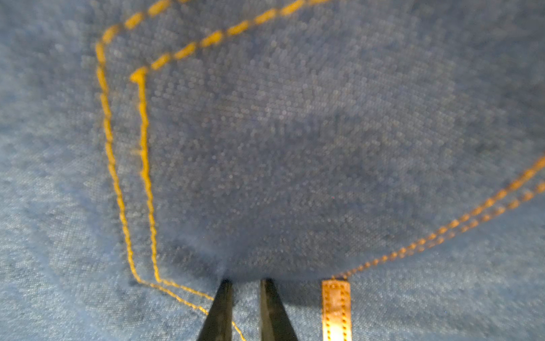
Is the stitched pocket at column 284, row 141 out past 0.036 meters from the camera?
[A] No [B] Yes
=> [B] Yes
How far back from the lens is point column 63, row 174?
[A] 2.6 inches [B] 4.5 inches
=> [A] 2.6 inches
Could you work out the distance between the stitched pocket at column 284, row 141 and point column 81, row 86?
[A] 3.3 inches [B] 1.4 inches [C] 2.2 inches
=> [C] 2.2 inches
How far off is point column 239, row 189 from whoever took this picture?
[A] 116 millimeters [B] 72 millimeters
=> [B] 72 millimeters
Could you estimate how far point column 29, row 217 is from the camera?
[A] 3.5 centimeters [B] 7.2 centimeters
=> [B] 7.2 centimeters
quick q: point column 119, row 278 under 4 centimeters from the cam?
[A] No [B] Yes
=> [A] No
